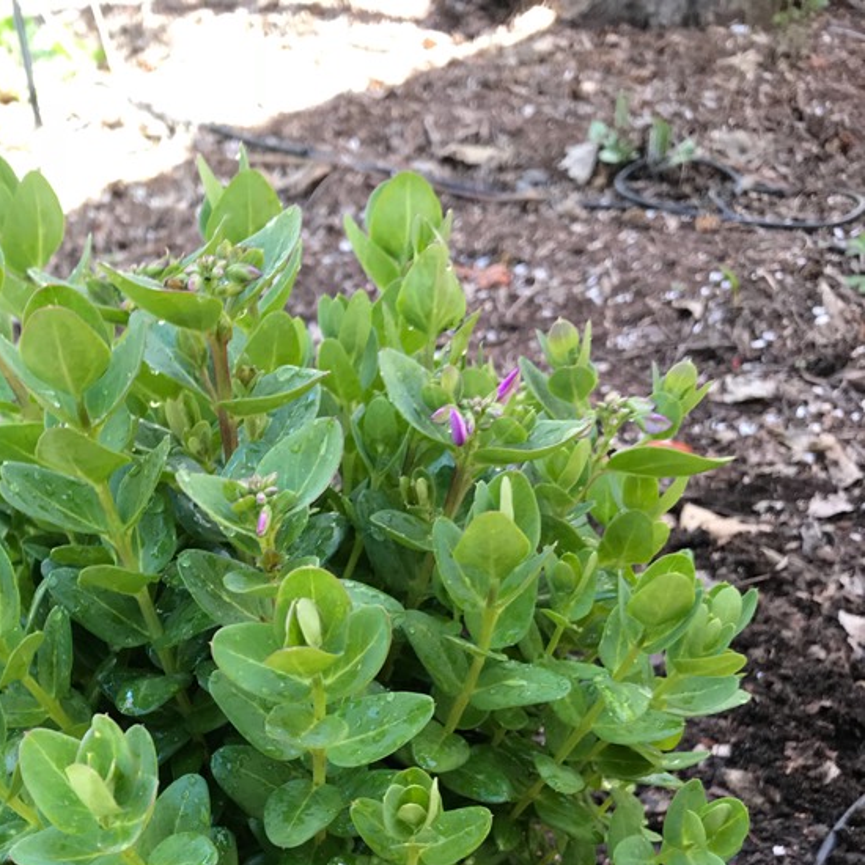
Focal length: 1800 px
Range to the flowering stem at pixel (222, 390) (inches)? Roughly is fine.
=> 21 in.
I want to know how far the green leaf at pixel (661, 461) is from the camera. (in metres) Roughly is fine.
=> 0.53 m.
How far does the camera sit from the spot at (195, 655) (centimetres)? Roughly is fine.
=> 57 cm.
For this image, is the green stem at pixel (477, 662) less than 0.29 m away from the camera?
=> Nope.
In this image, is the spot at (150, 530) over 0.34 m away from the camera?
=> Yep.
